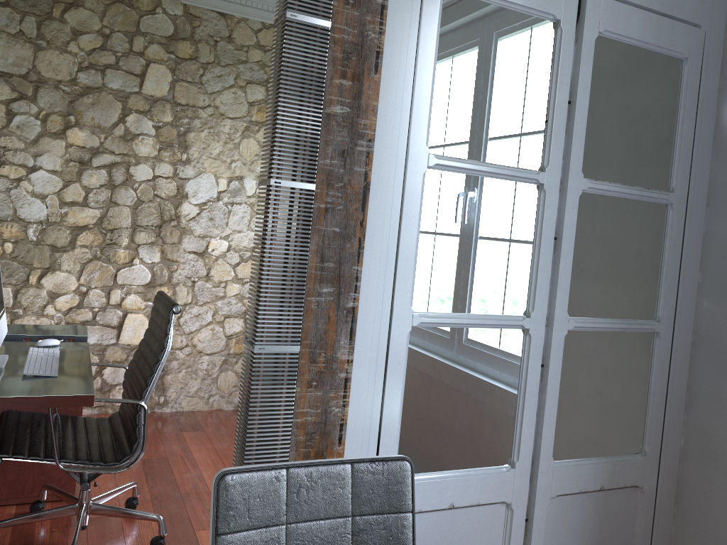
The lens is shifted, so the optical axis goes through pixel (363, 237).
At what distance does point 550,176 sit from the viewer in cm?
186

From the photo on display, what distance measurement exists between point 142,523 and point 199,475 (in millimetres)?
570

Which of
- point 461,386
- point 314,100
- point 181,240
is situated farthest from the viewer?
point 181,240

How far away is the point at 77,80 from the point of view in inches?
157

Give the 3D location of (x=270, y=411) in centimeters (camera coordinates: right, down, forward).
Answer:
(-23, 42, 152)

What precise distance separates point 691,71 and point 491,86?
2.64 feet

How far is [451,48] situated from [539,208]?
1.76 ft

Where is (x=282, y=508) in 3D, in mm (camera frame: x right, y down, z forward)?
(-158, 526, 1219)

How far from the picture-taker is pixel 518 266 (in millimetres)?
1850

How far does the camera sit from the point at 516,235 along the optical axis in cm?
184

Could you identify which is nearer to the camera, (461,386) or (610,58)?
(461,386)

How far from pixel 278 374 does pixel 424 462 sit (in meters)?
0.53

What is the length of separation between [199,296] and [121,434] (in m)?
1.84

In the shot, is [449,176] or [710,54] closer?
[449,176]

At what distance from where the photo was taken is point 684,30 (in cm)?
206

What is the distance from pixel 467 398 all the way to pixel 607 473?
0.62 meters

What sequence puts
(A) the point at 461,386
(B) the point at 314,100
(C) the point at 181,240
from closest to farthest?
(B) the point at 314,100 < (A) the point at 461,386 < (C) the point at 181,240

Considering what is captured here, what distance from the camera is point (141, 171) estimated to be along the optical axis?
418 centimetres

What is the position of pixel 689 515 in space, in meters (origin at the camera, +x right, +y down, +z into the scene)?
(1.10, 0.94, 2.12)

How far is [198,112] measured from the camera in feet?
14.1

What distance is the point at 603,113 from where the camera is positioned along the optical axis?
195 centimetres

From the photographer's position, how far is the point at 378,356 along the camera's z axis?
166 centimetres

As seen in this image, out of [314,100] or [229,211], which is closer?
[314,100]
